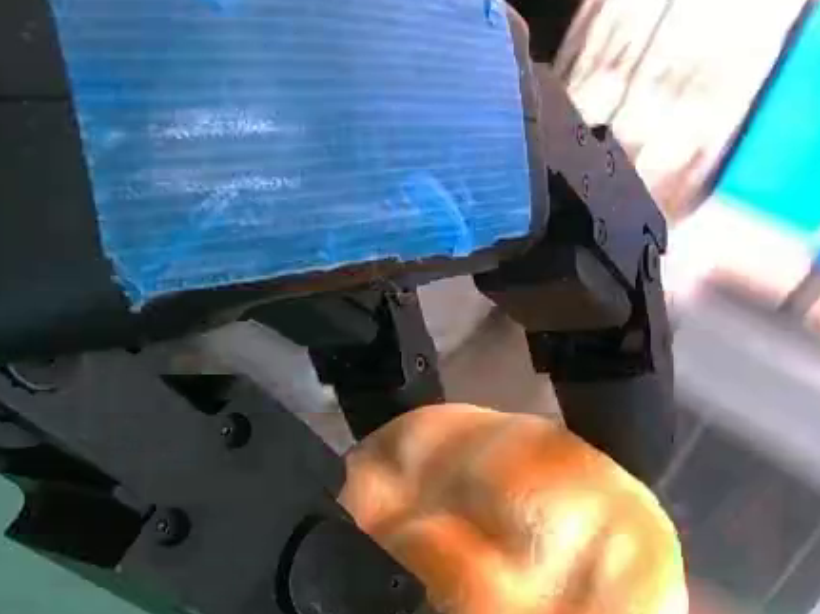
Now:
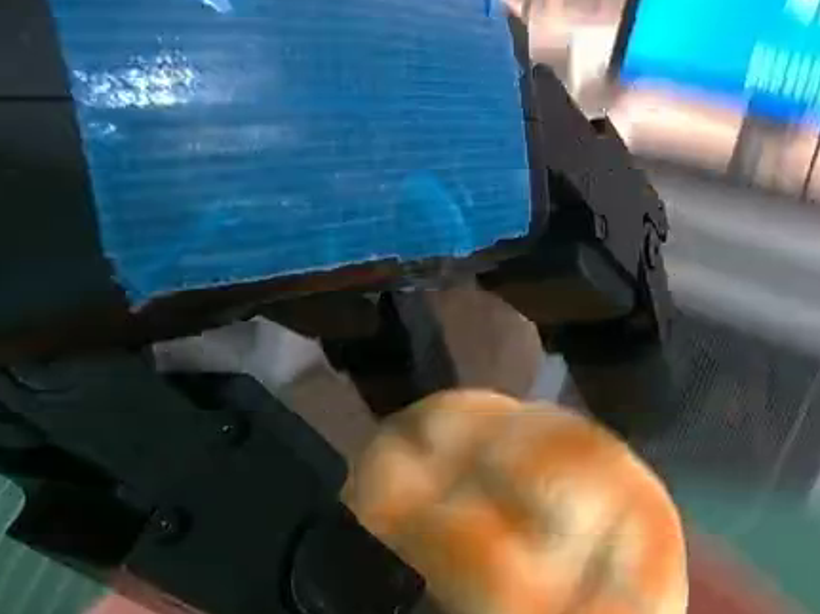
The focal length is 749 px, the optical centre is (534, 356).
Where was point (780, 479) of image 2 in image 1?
[776, 600]
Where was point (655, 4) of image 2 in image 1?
[756, 145]
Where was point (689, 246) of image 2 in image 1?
[742, 368]
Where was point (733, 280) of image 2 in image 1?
[775, 408]
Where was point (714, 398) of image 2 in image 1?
[731, 509]
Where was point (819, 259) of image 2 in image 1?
out of view
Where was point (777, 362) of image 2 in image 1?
[797, 489]
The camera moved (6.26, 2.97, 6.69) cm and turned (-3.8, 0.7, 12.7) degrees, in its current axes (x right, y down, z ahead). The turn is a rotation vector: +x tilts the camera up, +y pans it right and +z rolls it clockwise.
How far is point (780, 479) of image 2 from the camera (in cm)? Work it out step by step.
In image 1: (776, 600)
Lens distortion: small
With the camera's turn undone = (776, 600) rotated by (3.8, -0.7, -12.7) degrees = (803, 489)
Shift in x = 803 - 780 = 23 px
Pixels from centre = 803 - 534 = 269 px
Depth = (focal length × move right - pixels from centre × move ahead) / shift = (749 × 6.26 - 269 × 6.69) / 23 = (4688.74 - 1799.61) / 23 = 2889.13 / 23 = 125.6 cm
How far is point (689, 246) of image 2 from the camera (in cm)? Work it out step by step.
In image 1: (742, 368)
Lens distortion: small
With the camera's turn undone = (742, 368) rotated by (3.8, -0.7, -12.7) degrees = (725, 274)
Shift in x = 725 - 689 = 36 px
Pixels from centre = 725 - 534 = 191 px
Depth = (focal length × move right - pixels from centre × move ahead) / shift = (749 × 6.26 - 191 × 6.69) / 36 = (4688.74 - 1277.79) / 36 = 3410.95 / 36 = 94.7 cm
